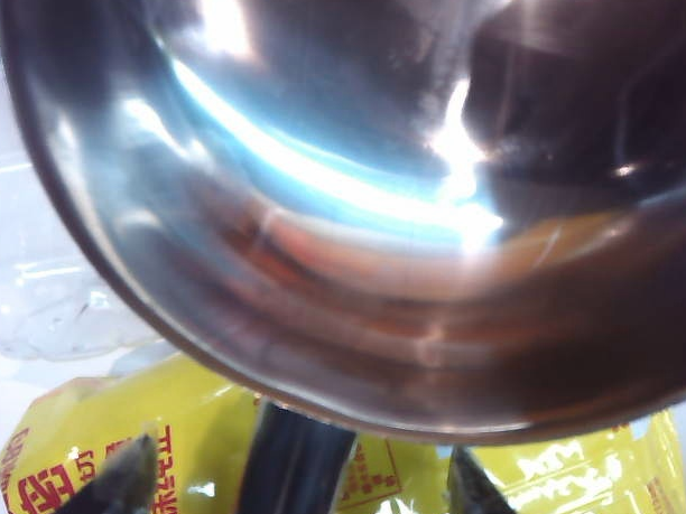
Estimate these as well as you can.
The spot at (9, 401) vs the spot at (541, 452), which is nearer the lens?
Answer: the spot at (541, 452)
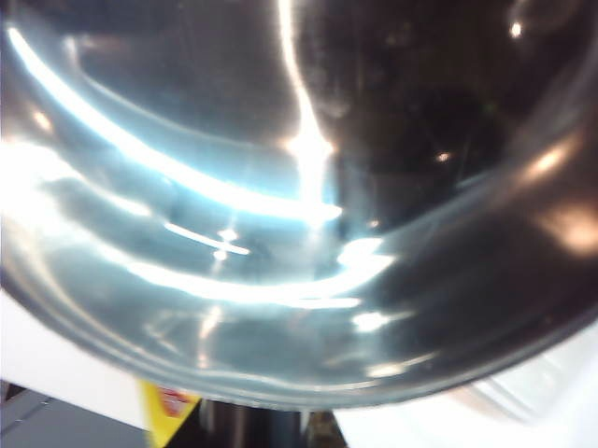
The spot at (173, 400) vs the spot at (64, 369), which is nearer the lens?
Answer: the spot at (173, 400)
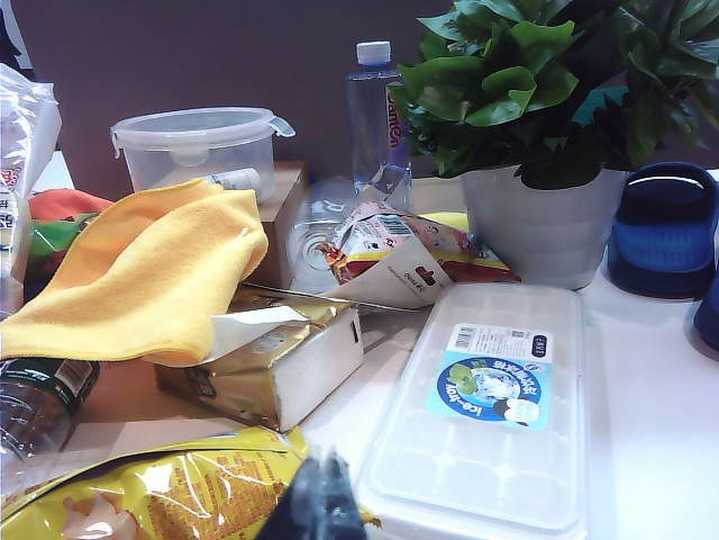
The spot at (703, 182) vs the ice tray at (484, 417), which is nearer the lens?
Answer: the ice tray at (484, 417)
